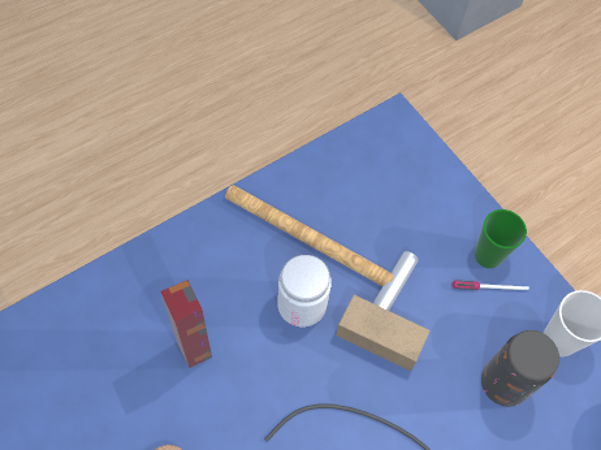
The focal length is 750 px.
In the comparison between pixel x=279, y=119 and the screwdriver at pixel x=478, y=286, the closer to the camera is the screwdriver at pixel x=478, y=286.
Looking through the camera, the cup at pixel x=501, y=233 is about 1.16 m away.
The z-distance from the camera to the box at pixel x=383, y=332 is 1.06 m.
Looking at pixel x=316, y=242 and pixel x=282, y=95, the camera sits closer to pixel x=316, y=242.
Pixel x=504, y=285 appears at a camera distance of 1.15 m.
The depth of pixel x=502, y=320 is 1.13 m.
